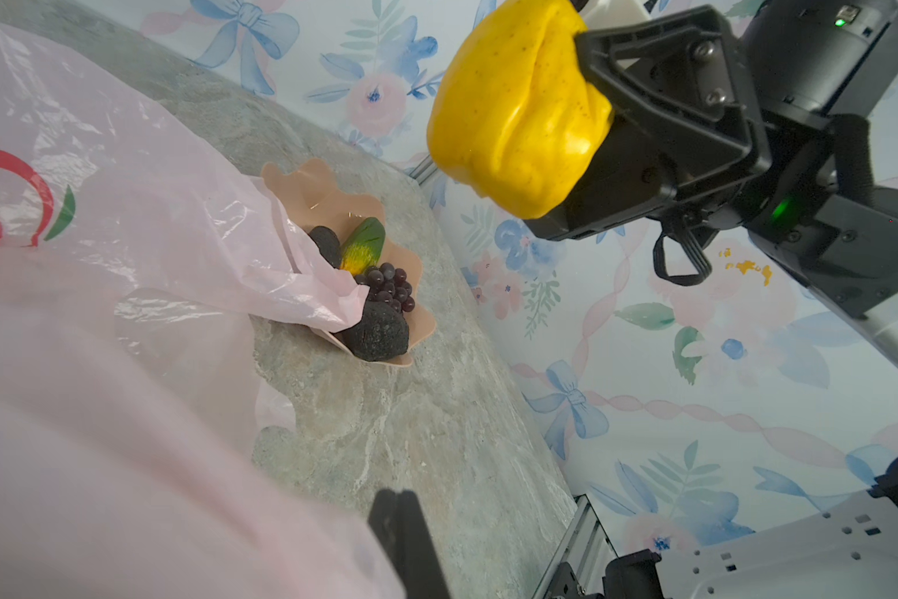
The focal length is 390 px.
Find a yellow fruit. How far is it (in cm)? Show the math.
Location: (514, 107)
Edge pixels: (456, 55), (600, 144)
Apparent span = sqrt((600 - 456)^2 + (144 - 55)^2) = 169 px
Actual span ≈ 6.5 cm
Distance = focal length * actual span / apparent span = 390 * 6.5 / 169 = 15.0 cm
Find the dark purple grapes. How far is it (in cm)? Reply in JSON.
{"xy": [390, 285], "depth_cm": 43.9}
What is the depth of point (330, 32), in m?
0.583
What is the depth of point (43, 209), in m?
0.194
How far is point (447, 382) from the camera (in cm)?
57.5
